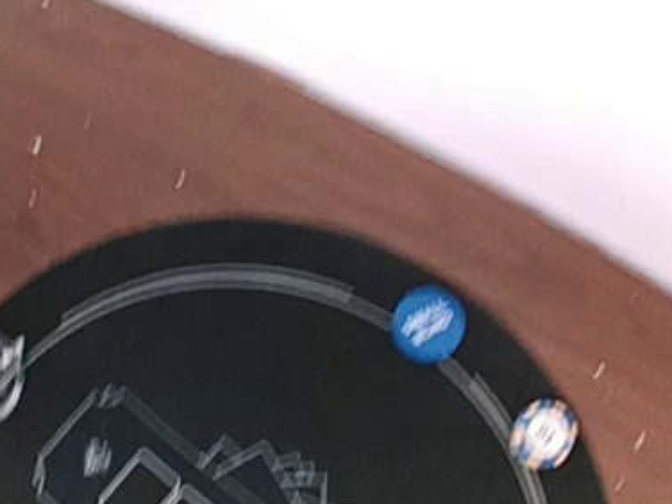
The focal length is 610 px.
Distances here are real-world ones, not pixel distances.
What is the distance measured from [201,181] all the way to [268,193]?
0.054 metres

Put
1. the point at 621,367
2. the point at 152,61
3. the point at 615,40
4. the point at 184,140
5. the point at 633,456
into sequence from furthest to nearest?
the point at 152,61 → the point at 184,140 → the point at 621,367 → the point at 633,456 → the point at 615,40

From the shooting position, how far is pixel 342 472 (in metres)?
0.352

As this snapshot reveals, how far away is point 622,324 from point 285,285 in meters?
0.250

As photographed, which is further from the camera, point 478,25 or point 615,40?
point 478,25

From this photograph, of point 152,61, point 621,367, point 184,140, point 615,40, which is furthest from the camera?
point 152,61

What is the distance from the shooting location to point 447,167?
1.562ft

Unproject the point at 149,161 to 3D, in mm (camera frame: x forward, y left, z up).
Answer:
(462, 147, 72)

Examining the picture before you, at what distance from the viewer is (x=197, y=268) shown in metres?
0.415

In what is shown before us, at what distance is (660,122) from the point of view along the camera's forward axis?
0.354 metres

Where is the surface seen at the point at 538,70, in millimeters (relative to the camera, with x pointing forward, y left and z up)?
(383, -136, 124)

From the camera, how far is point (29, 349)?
37.7cm

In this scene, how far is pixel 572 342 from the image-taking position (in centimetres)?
40.6

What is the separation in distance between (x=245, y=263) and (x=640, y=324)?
29.6 cm

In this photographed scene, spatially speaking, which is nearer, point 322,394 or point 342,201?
point 322,394

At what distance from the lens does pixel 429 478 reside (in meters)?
0.352

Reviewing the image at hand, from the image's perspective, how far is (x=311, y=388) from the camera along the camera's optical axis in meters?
0.377

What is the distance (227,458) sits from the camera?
351mm

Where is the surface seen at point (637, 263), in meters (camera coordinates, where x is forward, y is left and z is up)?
(0.446, -0.241, -0.007)

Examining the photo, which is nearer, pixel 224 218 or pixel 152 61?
pixel 224 218

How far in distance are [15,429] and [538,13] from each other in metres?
0.431

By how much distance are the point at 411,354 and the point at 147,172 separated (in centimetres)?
24.4

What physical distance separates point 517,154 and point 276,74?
0.717 ft
